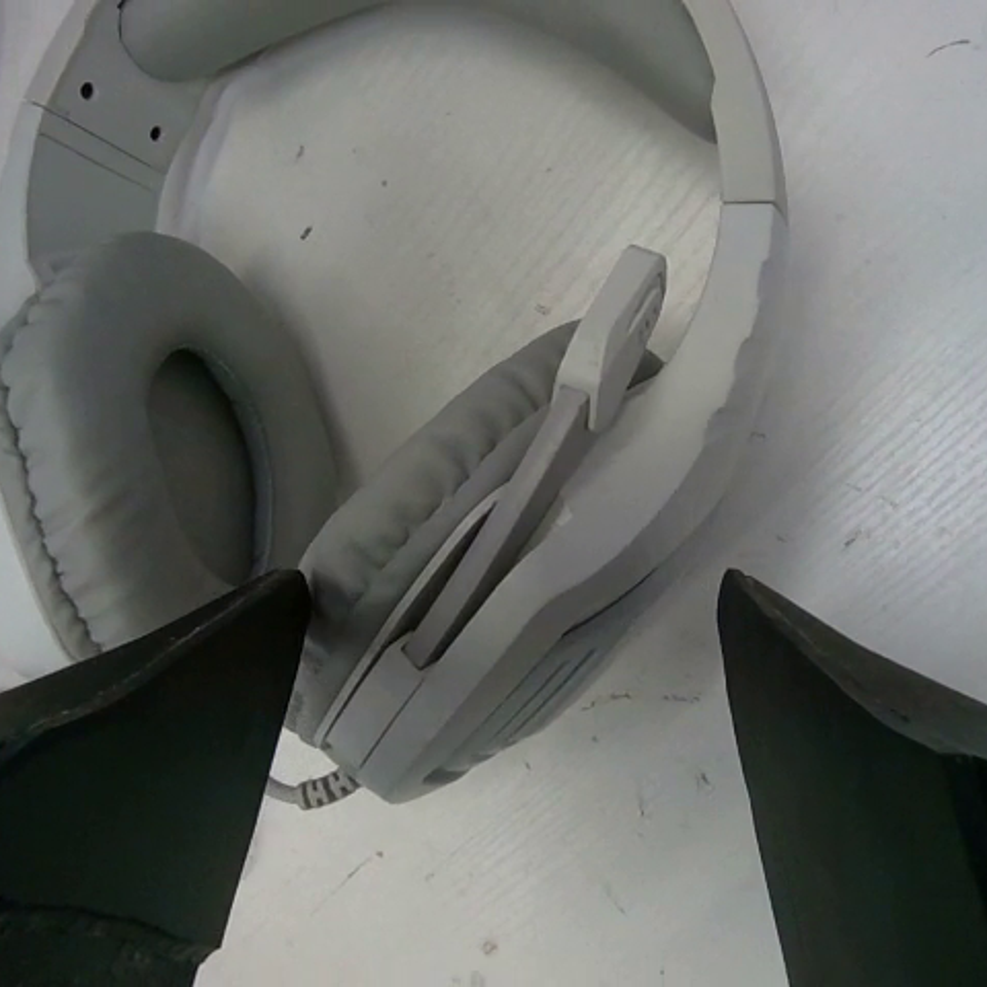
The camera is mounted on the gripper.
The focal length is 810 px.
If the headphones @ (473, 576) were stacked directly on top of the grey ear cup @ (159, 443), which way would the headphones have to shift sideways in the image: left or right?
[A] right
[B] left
[B] left
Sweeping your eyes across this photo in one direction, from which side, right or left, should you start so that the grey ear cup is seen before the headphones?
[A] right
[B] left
[B] left
